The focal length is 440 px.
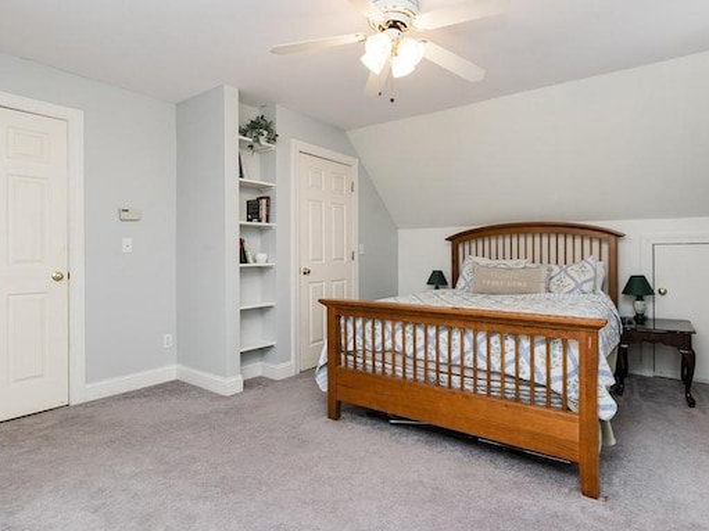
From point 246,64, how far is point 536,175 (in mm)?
2619

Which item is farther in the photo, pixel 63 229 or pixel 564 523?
pixel 63 229

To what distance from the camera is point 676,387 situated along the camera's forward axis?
10.8ft

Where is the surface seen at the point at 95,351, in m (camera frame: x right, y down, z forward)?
(-1.90, 0.63, 3.40)

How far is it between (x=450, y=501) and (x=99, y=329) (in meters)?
2.83

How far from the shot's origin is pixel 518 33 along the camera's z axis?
2.43 metres

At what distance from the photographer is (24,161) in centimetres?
308

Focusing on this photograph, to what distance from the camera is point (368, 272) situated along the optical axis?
4.82m

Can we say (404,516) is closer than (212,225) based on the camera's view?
Yes

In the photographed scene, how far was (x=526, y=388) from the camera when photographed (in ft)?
6.84

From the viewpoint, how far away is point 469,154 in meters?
4.04

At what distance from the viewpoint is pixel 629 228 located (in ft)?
12.4

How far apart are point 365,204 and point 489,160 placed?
142cm

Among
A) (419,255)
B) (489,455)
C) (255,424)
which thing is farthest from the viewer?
(419,255)

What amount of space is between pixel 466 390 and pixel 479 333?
1.01 feet

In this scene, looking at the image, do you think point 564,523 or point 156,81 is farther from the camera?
point 156,81

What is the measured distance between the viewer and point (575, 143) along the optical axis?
350 cm

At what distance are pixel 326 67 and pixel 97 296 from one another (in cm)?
236

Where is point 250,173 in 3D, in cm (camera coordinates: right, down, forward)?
(-90, -80, 390)

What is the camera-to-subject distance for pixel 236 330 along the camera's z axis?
3.49 m

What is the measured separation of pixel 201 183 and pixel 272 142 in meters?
0.67

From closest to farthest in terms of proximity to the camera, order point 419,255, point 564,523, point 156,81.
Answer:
point 564,523 → point 156,81 → point 419,255

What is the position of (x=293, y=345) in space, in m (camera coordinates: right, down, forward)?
(-0.53, 0.71, 3.95)
